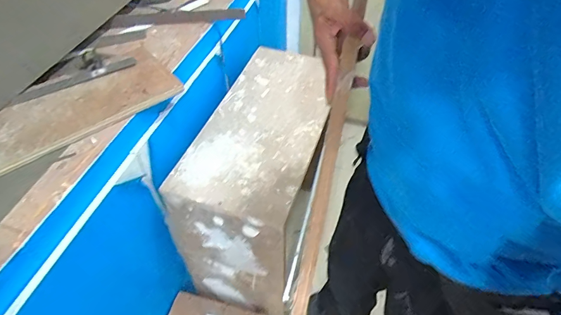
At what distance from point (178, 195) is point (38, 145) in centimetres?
27.1

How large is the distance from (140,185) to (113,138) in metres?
0.112

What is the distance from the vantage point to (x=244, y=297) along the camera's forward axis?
42.10 inches

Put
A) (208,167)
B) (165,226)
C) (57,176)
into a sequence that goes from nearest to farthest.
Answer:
(57,176) < (208,167) < (165,226)

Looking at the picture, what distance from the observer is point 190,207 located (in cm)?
80.7

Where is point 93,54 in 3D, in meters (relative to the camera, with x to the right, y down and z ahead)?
(-0.437, -0.241, 0.851)

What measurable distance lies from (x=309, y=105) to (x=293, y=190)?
28.1cm

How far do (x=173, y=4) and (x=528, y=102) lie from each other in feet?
3.422

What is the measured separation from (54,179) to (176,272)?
49.6 cm

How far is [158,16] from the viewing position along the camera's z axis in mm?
1002

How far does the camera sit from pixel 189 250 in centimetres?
94.5

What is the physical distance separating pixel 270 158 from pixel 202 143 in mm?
168

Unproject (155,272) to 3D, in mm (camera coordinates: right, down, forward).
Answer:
(-321, 294, 936)

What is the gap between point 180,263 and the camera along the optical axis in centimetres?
102.6

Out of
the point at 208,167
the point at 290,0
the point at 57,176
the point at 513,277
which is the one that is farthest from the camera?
the point at 290,0

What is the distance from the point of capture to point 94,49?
87.2 centimetres

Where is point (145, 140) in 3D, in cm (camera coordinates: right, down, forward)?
(-28.9, -3.7, 78.3)

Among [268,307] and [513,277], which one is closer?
[513,277]

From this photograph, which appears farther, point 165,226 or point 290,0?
point 290,0

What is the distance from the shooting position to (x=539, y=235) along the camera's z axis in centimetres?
28.8

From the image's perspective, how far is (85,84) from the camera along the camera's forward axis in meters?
0.767

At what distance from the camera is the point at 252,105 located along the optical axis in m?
0.983

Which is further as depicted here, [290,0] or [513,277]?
[290,0]
